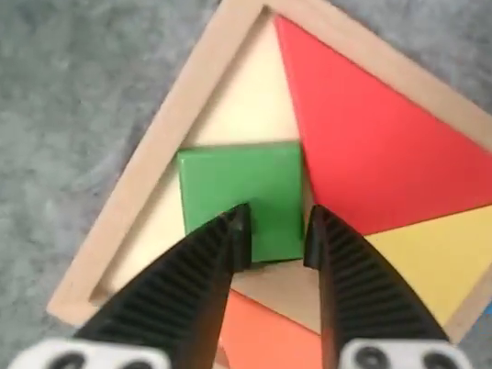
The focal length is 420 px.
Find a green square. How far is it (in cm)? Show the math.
Pixel: (241, 184)
Endpoints: (182, 208), (302, 200)
Apparent size = sqrt((302 - 182)^2 + (208 - 200)^2) = 120 px
Actual size: about 3.6 cm
Distance = focal length * actual size / apparent size = 420 * 3.6 / 120 = 12.6 cm
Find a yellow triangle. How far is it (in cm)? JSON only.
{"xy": [439, 249], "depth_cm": 13.0}
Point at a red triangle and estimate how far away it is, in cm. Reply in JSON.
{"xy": [374, 135], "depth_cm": 12.2}
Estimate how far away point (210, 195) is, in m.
0.12
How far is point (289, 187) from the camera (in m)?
0.12
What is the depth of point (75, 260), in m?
0.13
